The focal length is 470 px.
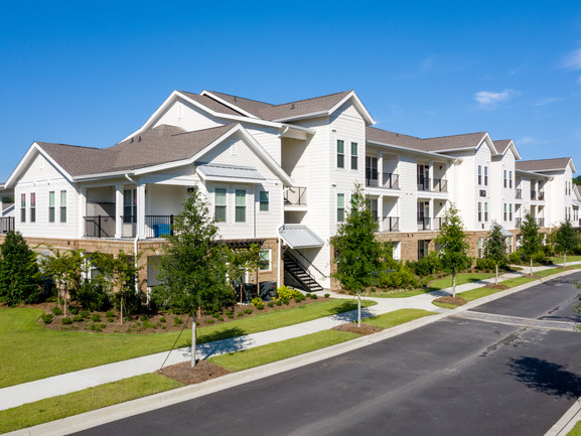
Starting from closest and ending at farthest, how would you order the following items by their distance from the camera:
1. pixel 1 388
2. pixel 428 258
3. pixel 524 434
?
1. pixel 524 434
2. pixel 1 388
3. pixel 428 258

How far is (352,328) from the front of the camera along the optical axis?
18.8m

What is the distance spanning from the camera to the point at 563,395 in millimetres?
12075

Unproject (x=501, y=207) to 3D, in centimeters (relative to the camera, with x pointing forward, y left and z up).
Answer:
(4826, -2150, 103)

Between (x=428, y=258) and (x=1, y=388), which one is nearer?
(x=1, y=388)

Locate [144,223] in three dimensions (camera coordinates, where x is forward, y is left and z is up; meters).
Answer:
(21.19, 6.58, -0.22)

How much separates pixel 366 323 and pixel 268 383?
315 inches

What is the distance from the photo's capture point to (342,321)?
20435 mm

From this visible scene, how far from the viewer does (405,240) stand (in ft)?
119

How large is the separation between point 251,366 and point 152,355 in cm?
327

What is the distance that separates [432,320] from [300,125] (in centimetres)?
1494

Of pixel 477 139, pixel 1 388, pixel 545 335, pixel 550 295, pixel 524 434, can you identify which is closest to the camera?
pixel 524 434

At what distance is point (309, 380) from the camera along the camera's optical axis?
1312 cm

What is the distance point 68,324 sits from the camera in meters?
18.5

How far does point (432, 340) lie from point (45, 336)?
1420cm

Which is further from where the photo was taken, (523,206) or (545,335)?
(523,206)

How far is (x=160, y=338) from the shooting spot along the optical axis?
55.5 ft

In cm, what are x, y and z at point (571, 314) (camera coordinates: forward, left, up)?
(2308, -1364, -469)

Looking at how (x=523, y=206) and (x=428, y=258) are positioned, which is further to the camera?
(x=523, y=206)

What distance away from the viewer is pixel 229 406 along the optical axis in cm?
1112

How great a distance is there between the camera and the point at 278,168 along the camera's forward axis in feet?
86.0

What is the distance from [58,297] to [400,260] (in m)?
23.1

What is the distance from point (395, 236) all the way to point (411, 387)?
23.1 metres
